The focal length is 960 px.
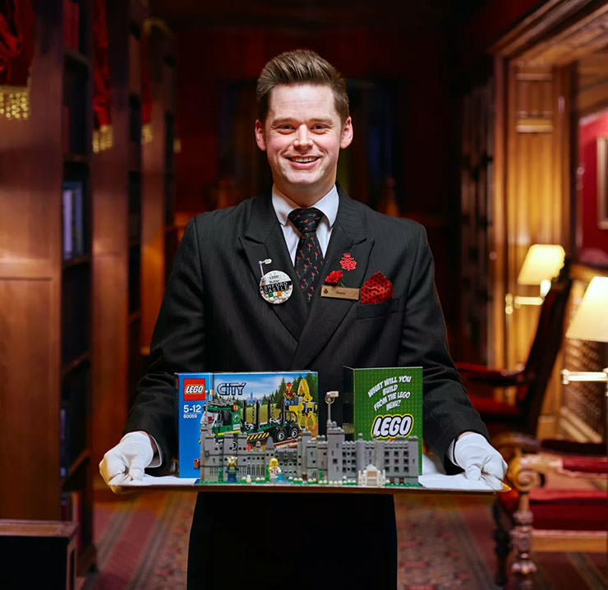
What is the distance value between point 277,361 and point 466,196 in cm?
652

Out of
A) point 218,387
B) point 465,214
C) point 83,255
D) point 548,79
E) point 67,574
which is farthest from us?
point 465,214

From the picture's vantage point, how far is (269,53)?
905 cm

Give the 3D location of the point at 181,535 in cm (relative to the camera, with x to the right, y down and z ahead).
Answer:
(-60, 117, 468)

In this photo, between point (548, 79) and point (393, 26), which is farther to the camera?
point (393, 26)

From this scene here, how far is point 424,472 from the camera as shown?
1.65 meters

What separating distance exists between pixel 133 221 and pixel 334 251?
432 centimetres

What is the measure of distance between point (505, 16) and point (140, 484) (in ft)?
17.4

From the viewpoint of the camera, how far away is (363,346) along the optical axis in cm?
186

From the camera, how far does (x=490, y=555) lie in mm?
4441

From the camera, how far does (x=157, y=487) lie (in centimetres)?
153

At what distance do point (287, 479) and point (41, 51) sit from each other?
2.56 meters

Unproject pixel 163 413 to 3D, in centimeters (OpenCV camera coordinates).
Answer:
(-26, 22, 176)

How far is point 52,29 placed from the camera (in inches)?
142

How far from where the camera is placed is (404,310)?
1901 mm

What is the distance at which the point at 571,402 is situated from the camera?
6.46 m

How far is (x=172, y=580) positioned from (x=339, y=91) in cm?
282

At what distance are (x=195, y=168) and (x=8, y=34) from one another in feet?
19.2

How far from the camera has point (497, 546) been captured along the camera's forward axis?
4000 mm

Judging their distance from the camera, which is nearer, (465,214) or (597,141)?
(465,214)

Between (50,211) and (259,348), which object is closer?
(259,348)

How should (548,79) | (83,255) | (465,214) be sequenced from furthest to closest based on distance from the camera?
(465,214)
(548,79)
(83,255)

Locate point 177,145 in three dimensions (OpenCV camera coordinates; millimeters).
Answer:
(-1096, -1287, 8281)
